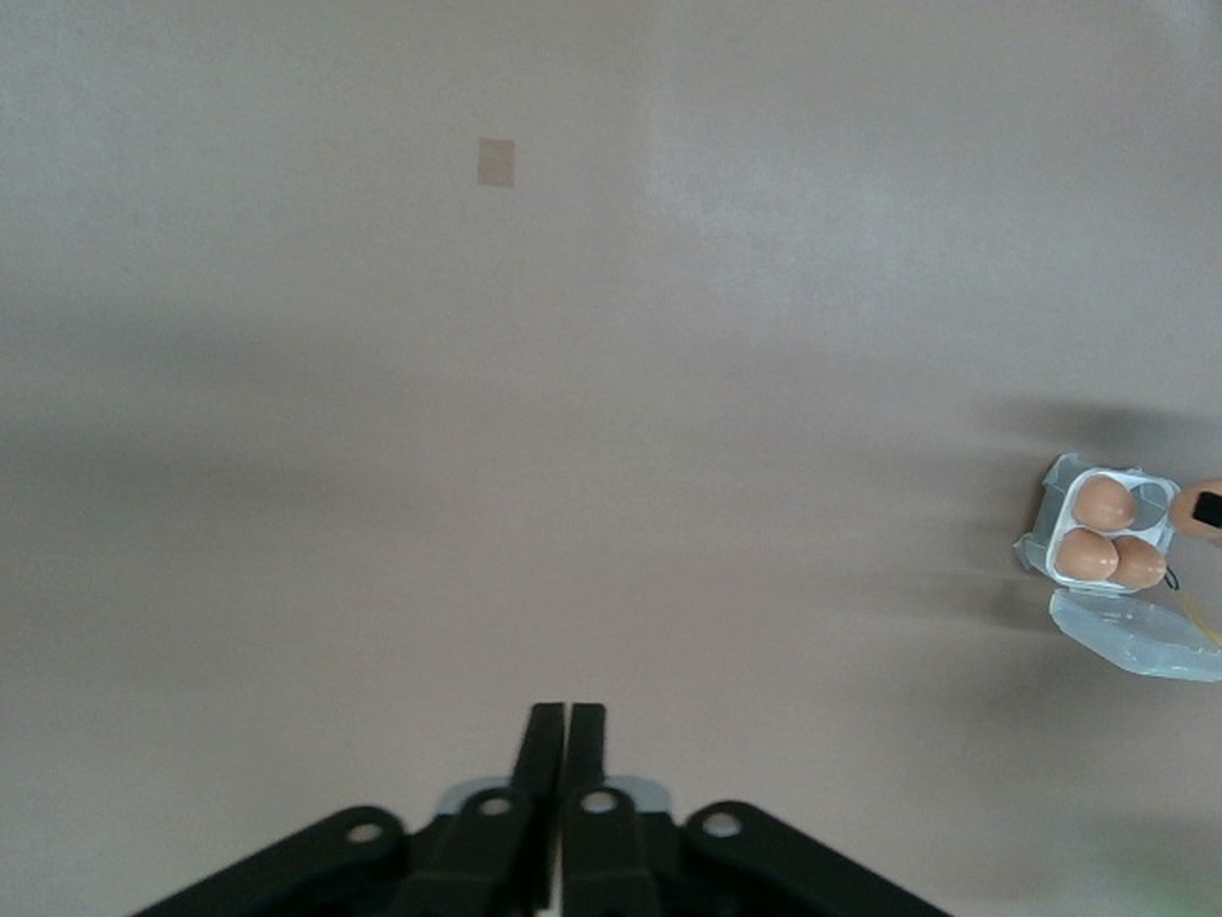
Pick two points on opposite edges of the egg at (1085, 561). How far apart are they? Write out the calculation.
Real span ≈ 3.8 cm
Edge pixels: (1080, 579), (1095, 534)
Apparent span = √((1095 - 1080)² + (579 - 534)²) = 47 px
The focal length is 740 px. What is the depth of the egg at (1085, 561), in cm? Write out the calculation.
Depth = focal length × real span / apparent span = 740 × 3.8 / 47 = 59.8 cm
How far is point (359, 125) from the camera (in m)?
0.478
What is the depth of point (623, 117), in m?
0.497
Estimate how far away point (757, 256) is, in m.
0.534
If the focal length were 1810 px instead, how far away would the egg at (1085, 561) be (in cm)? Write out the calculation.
Depth = focal length × real span / apparent span = 1810 × 3.8 / 47 = 146.3 cm
